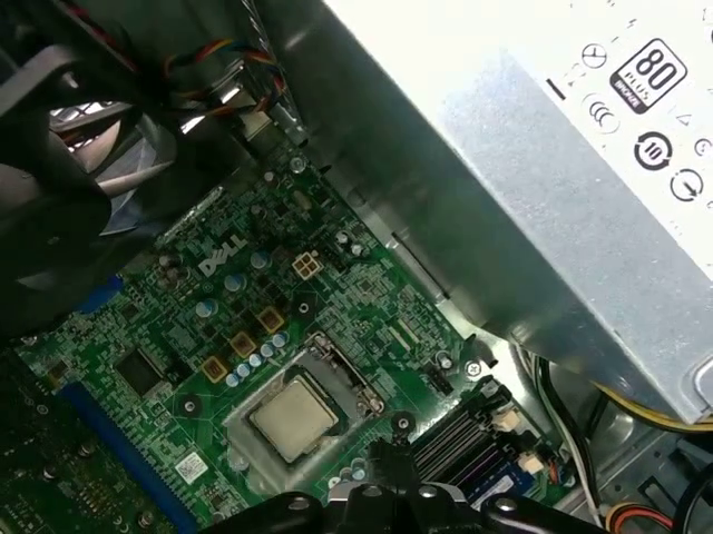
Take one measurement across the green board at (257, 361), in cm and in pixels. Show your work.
Actual size ≈ 15.9 cm
Endpoints: (144, 456), (389, 252)
Apparent size = √((389 - 144)² + (456 - 252)²) = 319 px
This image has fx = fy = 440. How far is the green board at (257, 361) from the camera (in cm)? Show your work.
Distance from the camera = focal length × actual size / apparent size = 440 × 15.9 / 319 = 21.9 cm
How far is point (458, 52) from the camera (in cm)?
7.7
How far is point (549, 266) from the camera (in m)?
0.078
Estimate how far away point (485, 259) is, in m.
0.113
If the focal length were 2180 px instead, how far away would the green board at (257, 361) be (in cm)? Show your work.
Distance from the camera = focal length × actual size / apparent size = 2180 × 15.9 / 319 = 108.7 cm
